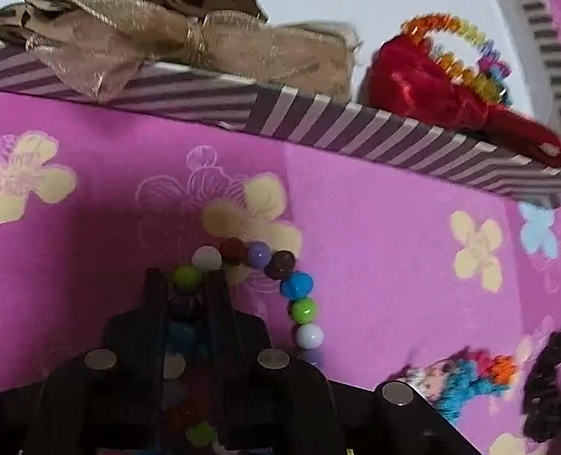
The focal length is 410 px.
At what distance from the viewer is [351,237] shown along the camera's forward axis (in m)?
0.158

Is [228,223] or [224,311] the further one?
[228,223]

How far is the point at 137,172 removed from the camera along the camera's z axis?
5.56 inches

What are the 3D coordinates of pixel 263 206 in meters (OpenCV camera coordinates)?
(-0.006, -0.008, 0.151)

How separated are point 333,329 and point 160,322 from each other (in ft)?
0.244

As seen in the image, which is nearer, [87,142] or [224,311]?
[224,311]

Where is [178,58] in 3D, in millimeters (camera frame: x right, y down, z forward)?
(-32, -56, 122)

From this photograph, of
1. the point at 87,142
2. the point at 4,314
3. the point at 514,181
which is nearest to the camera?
the point at 4,314

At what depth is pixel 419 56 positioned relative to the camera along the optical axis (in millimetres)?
169

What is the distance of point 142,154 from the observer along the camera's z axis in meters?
0.143

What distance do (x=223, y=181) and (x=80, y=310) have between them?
0.230 ft

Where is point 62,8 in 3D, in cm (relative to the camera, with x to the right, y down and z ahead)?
(-6.3, -6.6, 9.6)

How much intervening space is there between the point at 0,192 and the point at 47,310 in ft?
0.160

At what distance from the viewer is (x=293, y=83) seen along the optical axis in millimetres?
133

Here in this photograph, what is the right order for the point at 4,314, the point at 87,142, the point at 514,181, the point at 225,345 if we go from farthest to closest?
the point at 514,181 > the point at 87,142 > the point at 4,314 > the point at 225,345

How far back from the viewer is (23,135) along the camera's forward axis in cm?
13.2

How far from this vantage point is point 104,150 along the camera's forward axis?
14.0cm

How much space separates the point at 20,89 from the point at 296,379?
0.477 ft

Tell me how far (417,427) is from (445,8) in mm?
239

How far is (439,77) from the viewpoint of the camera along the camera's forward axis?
169 millimetres

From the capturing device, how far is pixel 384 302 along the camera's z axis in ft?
0.510

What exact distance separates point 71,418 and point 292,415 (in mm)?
40

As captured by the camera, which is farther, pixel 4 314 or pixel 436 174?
pixel 436 174
